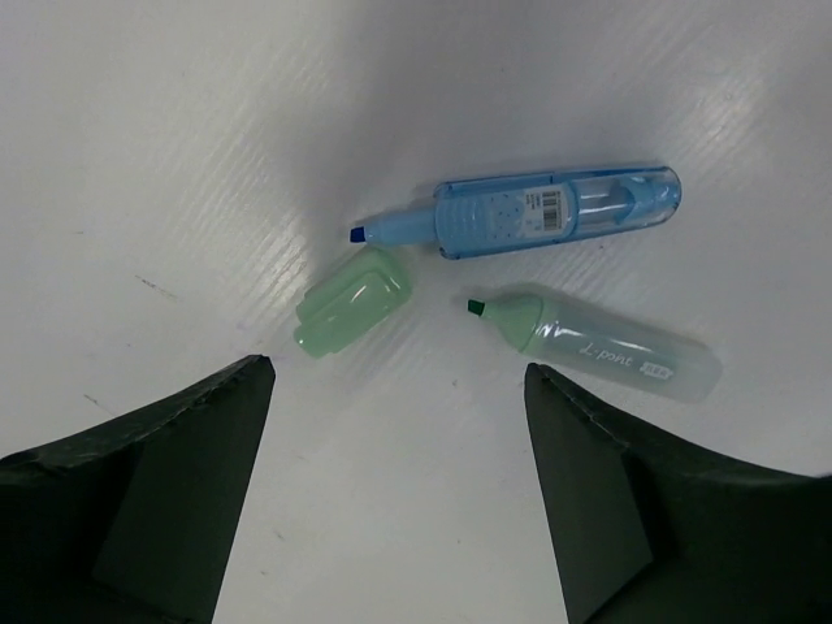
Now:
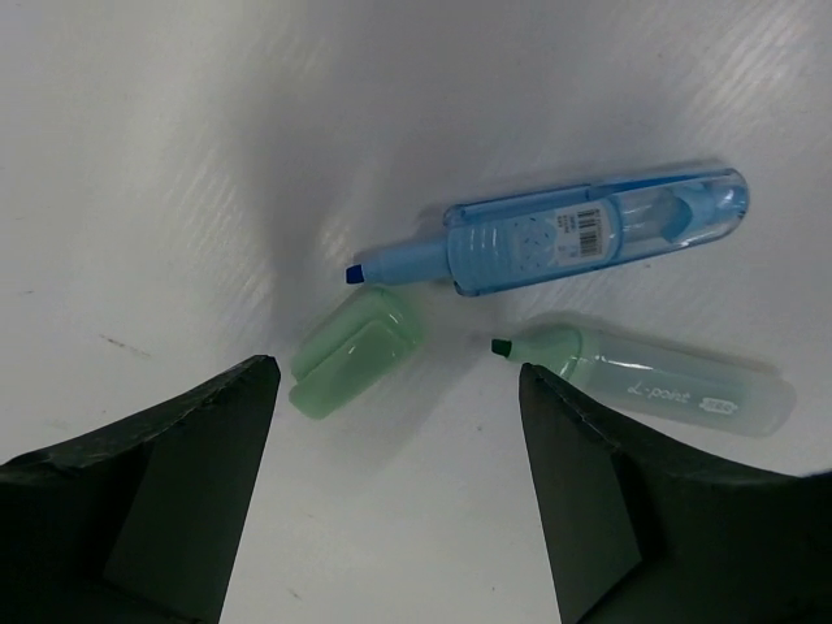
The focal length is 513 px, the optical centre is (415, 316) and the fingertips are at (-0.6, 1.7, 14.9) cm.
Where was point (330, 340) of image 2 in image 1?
[332, 290]
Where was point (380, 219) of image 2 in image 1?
[383, 188]
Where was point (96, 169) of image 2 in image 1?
[151, 132]
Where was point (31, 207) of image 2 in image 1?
[92, 159]
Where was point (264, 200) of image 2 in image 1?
[288, 167]
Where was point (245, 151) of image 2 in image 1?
[276, 125]
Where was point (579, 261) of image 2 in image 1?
[542, 234]
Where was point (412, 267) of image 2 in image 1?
[406, 231]
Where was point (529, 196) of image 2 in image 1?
[506, 178]
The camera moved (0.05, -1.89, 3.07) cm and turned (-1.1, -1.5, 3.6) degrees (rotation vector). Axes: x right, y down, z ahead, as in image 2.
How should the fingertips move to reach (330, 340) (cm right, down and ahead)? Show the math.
Match in image 1: (332, 290)
Lens distortion: small
Without the rotation = (332, 290) rotated by (1.1, 1.5, -3.6) degrees = (344, 285)
Disparity in y = 285 - 340 = -55 px
Pixels from centre = 285 - 316 = -31 px
Depth = (focal length · move down - pixels from centre · move ahead) / disparity = (513 · (-1.89) - (-31) · 3.07) / (-55) = (-969.57 - (-95.17)) / (-55) = -874.4 / (-55) = 15.9 cm
Right of the camera = (x - centre x) · depth / focal length = (330 - 415) · 15.9 / 513 = -2.6 cm
Down from the camera = (y - centre y) · depth / focal length = (340 - 316) · 15.9 / 513 = 0.7 cm
From the fingertips = (right, down, depth) - fingertips = (-2.6, 0.7, 15.9) - (-0.6, 1.7, 14.9) = (-2.0, -1.0, 1.0) cm
Would closing now pinch that exact spot? maybe
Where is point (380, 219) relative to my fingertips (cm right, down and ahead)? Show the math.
Match in image 1: (383, 188)
Lens distortion: small
Without the rotation = (383, 188) rotated by (1.1, 1.5, -3.6) degrees = (388, 180)
Disparity in y = 180 - 219 = -39 px
Pixels from centre = 180 - 316 = -136 px
Depth = (focal length · move down - pixels from centre · move ahead) / disparity = (513 · (-1.89) - (-136) · 3.07) / (-39) = (-969.57 - (-417.52)) / (-39) = -552.05 / (-39) = 14.2 cm
Right of the camera = (x - centre x) · depth / focal length = (380 - 415) · 14.2 / 513 = -1.0 cm
Down from the camera = (y - centre y) · depth / focal length = (219 - 316) · 14.2 / 513 = -2.7 cm
From the fingertips = (right, down, depth) - fingertips = (-1.0, -2.7, 14.2) - (-0.6, 1.7, 14.9) = (-0.4, -4.4, -0.7) cm
Would closing now pinch that exact spot? no
